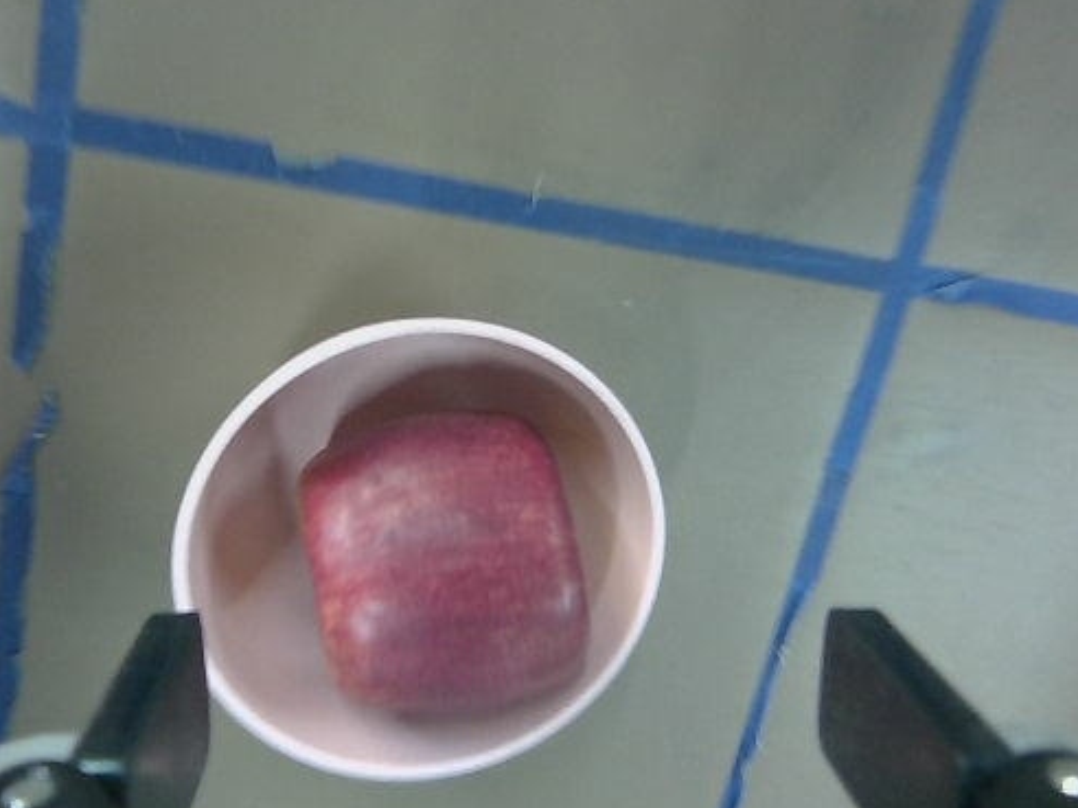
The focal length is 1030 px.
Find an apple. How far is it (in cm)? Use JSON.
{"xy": [434, 513], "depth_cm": 23.0}
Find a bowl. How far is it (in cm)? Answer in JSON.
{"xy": [239, 570], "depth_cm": 26.2}
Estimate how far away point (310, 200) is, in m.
0.271
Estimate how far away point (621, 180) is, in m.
0.284
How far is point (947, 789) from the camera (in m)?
0.109
